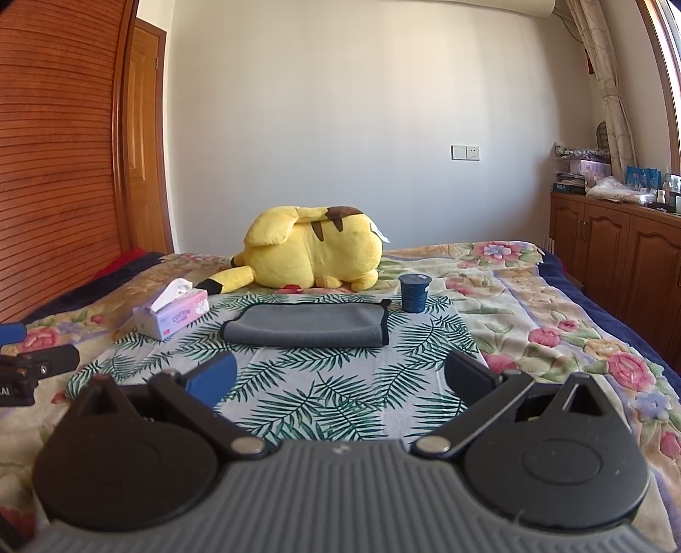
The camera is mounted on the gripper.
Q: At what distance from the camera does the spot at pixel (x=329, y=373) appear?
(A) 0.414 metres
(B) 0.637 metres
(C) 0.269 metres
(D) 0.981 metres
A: (A) 0.414 metres
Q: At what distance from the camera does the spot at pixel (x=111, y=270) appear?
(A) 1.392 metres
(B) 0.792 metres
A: (B) 0.792 metres
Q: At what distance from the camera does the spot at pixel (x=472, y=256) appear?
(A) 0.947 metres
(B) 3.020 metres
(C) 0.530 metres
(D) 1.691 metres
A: (A) 0.947 metres
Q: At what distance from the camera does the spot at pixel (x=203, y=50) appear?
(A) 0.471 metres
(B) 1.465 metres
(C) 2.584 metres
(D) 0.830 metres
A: (B) 1.465 metres
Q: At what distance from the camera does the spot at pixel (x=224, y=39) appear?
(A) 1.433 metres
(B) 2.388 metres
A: (A) 1.433 metres
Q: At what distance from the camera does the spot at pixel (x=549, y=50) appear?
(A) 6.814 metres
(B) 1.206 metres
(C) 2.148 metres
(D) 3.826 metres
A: (B) 1.206 metres
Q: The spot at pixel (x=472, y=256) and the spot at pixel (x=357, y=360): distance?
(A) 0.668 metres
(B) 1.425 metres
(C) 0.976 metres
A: (A) 0.668 metres
